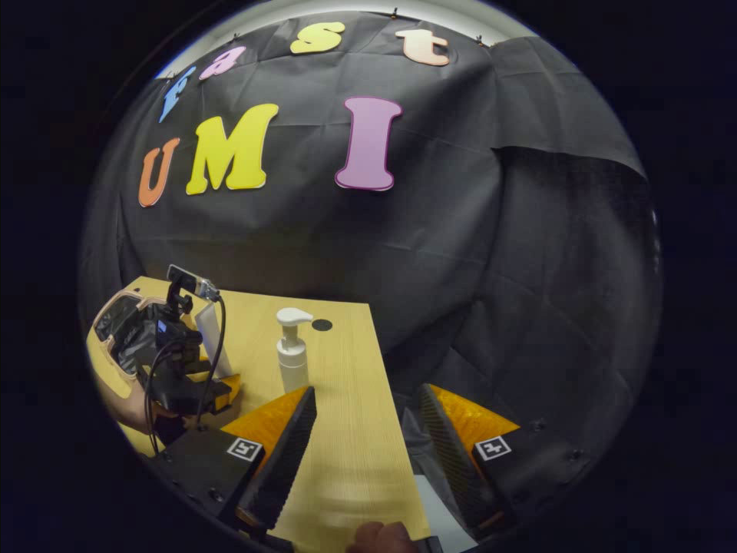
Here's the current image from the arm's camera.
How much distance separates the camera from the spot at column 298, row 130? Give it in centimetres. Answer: About 55.3 centimetres.
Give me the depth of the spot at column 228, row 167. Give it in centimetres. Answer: 58.1 centimetres from the camera.
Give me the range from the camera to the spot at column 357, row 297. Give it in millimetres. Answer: About 787 millimetres.
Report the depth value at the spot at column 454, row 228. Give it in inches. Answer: 28.4 inches or so.
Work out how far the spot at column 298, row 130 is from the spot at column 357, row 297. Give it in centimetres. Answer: Just about 63.1 centimetres.
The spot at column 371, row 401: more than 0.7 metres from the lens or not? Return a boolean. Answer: false
